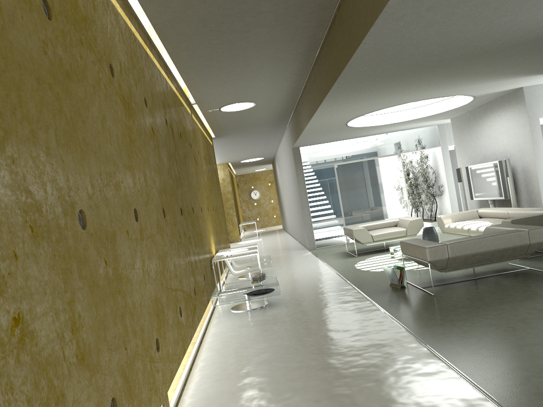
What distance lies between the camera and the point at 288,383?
358 centimetres

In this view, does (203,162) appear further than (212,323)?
Yes

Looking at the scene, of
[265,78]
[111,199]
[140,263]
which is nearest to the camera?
[111,199]

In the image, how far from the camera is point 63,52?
2323mm

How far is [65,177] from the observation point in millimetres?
2087

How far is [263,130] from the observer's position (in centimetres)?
1246

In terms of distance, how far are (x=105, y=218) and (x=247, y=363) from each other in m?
2.24

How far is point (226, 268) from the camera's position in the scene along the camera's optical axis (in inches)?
360

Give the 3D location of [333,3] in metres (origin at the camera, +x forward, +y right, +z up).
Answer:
(4.85, 0.64, 2.06)

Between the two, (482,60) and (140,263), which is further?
(482,60)

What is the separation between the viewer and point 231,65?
635 cm

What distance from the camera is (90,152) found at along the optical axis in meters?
2.49

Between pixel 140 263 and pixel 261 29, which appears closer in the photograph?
pixel 140 263

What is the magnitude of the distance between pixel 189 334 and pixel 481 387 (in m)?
2.57

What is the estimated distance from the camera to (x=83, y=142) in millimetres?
2399

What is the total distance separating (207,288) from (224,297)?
0.39 m

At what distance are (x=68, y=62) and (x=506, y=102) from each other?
8790 millimetres

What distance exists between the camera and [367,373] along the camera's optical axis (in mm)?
3530

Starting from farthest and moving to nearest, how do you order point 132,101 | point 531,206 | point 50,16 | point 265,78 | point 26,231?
point 531,206 → point 265,78 → point 132,101 → point 50,16 → point 26,231

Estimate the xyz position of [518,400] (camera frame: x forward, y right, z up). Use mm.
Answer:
(2754, 1445, -1157)

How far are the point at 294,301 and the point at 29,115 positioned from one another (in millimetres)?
5060

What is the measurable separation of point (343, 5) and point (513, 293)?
351cm

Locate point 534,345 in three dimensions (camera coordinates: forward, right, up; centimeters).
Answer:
(354, 198, -107)
